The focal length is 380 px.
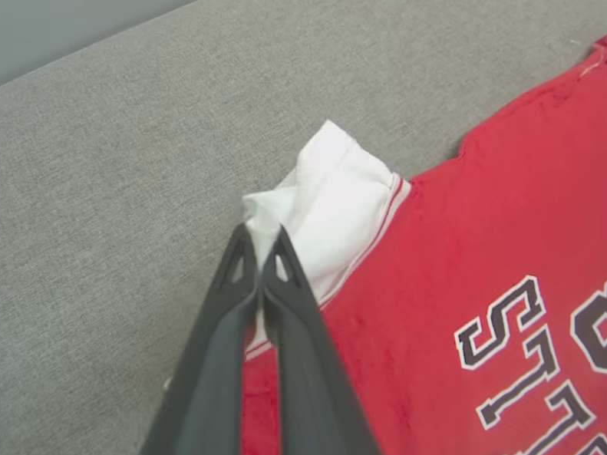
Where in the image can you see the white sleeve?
(338, 198)

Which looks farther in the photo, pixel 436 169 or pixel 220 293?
pixel 436 169

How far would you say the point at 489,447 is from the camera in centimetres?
21.8

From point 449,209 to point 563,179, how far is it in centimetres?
9.2

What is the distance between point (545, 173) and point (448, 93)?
8.4 centimetres

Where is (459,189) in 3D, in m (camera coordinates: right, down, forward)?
(0.099, -0.026, 0.257)

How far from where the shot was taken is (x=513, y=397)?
0.750 feet

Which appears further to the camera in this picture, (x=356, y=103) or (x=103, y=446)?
(x=356, y=103)

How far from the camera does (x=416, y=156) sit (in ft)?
0.849

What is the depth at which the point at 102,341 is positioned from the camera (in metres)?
0.186

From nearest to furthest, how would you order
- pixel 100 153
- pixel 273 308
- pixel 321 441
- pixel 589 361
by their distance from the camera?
1. pixel 321 441
2. pixel 273 308
3. pixel 100 153
4. pixel 589 361

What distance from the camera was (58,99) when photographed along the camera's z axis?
229 mm

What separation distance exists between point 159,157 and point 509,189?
0.228 metres

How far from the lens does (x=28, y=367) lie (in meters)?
0.175

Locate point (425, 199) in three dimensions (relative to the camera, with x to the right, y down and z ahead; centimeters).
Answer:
(7.5, -1.8, 24.8)

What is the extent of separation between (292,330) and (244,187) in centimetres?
16.4

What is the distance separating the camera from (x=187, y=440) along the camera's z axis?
0.054 metres

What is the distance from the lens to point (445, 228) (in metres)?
0.246
